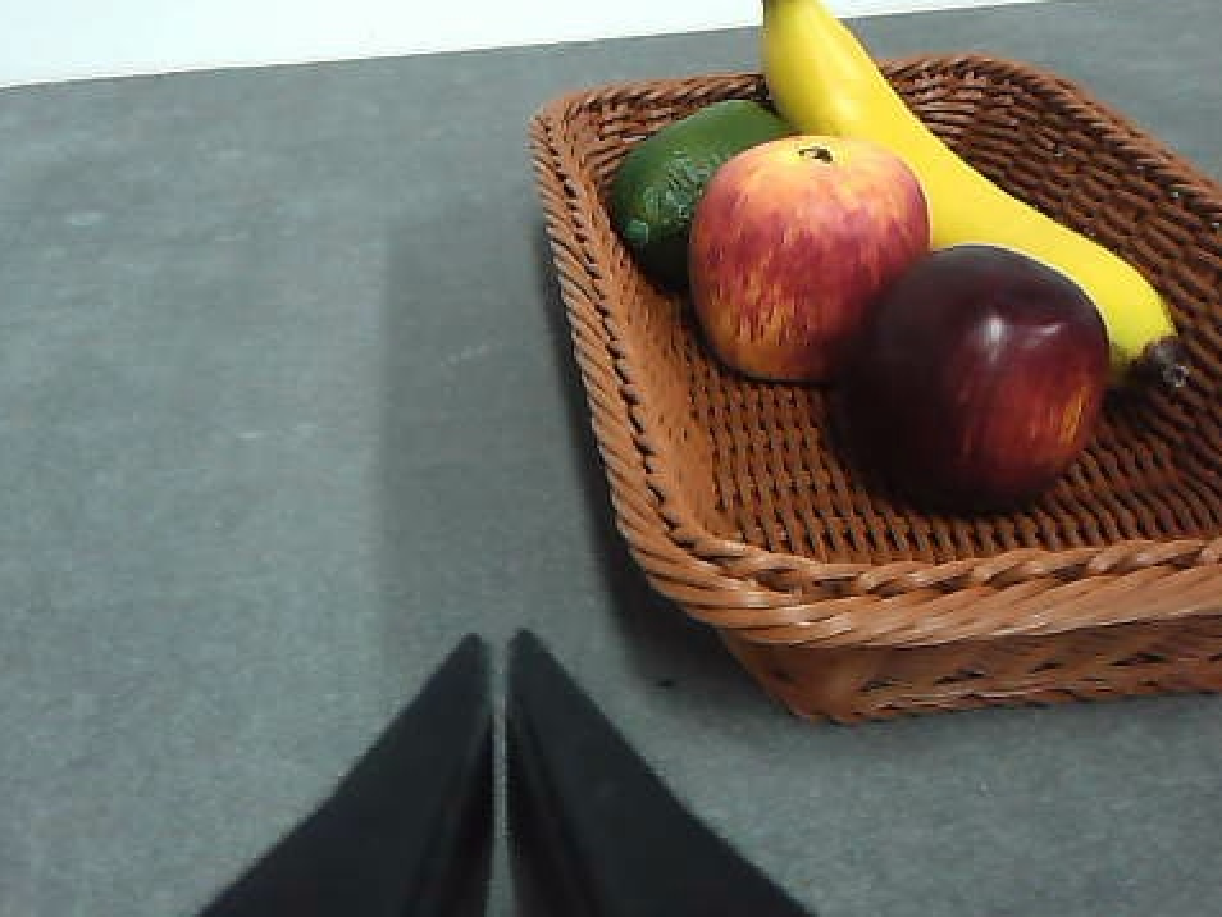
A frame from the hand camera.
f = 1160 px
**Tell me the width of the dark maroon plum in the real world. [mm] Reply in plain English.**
Somewhere near 59 millimetres.

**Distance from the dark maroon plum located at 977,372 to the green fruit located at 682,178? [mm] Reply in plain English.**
Best guess: 139 millimetres.

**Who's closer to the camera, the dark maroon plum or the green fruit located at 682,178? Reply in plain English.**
The nearer one is the dark maroon plum.

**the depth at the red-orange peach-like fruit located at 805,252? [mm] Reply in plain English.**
The red-orange peach-like fruit located at 805,252 sits about 321 millimetres away.

